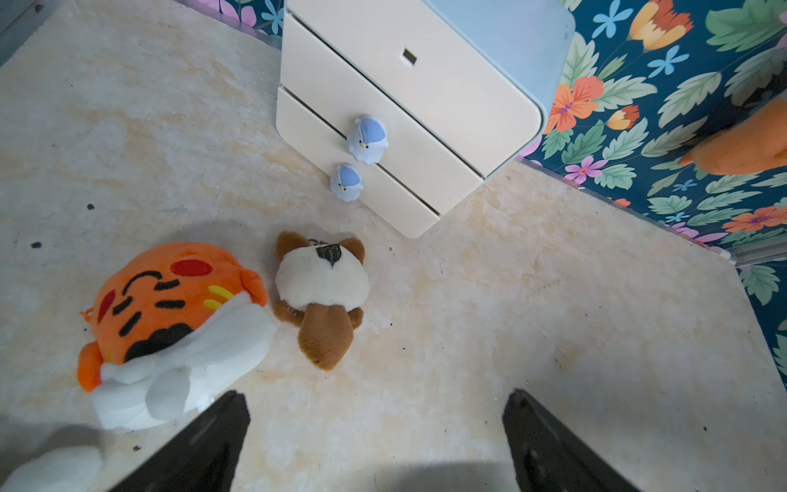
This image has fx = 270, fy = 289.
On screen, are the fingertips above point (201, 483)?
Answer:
yes
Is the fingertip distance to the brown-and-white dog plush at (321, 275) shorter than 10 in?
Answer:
yes
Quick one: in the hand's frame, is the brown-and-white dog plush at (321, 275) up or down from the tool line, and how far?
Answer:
0.9 in down
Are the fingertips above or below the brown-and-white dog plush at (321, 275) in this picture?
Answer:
below
